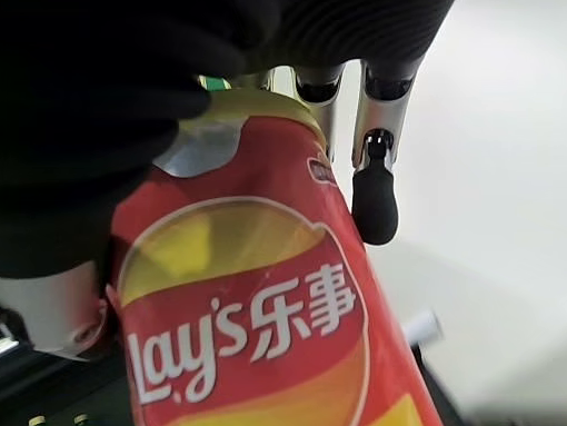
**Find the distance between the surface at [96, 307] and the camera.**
8.6 cm

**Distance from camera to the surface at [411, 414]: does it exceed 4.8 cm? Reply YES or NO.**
YES

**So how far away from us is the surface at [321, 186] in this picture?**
9.4 cm

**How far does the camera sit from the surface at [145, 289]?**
8.1 cm

